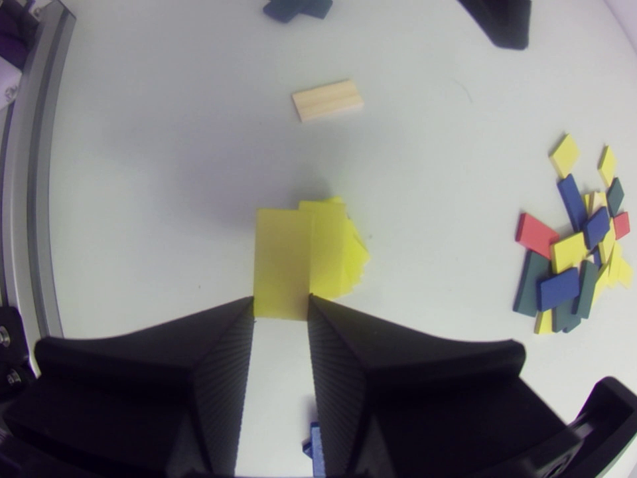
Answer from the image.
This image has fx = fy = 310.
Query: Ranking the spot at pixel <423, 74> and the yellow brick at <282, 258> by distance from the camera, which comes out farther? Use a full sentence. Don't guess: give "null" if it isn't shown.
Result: In this photo, of the spot at pixel <423, 74> and the yellow brick at <282, 258>, the more distant one is the spot at pixel <423, 74>.
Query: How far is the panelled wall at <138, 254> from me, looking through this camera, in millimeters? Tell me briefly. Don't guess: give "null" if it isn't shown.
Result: null
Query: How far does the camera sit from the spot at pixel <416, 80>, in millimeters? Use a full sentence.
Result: In this image, the depth of the spot at pixel <416, 80> is roughly 178 millimetres.
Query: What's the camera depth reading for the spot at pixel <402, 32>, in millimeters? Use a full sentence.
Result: Relative to the camera, the spot at pixel <402, 32> sits at a depth of 180 millimetres.
